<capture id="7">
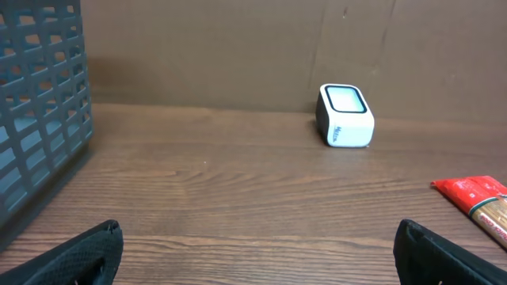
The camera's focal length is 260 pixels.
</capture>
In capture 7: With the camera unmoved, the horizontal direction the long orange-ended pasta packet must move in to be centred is left.
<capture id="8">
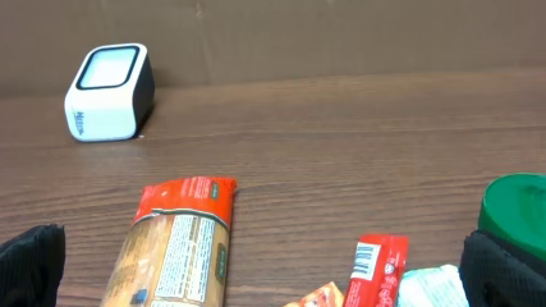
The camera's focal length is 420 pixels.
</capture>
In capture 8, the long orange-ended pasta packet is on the left.
